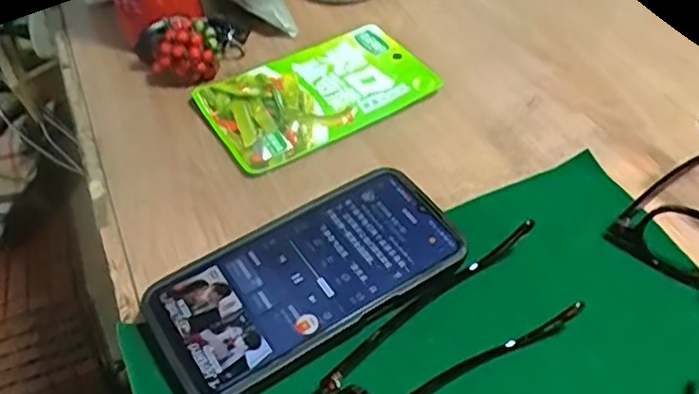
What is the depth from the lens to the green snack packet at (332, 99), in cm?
48.8
